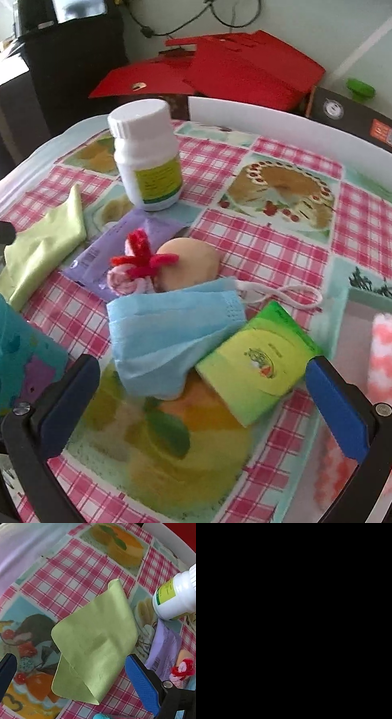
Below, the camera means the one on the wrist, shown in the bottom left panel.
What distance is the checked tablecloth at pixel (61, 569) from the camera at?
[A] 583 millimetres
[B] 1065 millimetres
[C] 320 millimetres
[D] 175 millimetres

D

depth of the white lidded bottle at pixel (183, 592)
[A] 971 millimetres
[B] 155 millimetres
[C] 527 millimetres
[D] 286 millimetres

B

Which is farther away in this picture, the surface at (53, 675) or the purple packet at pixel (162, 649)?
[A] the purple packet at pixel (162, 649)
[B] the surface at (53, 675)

A

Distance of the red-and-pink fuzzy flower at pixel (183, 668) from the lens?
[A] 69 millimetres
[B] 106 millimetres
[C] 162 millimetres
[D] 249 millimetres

C

